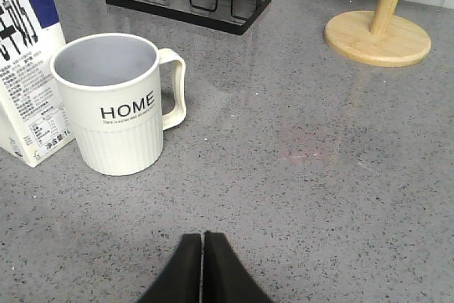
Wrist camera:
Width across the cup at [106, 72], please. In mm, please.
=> 110 millimeters
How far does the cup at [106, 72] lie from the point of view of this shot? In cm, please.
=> 34.7 centimeters
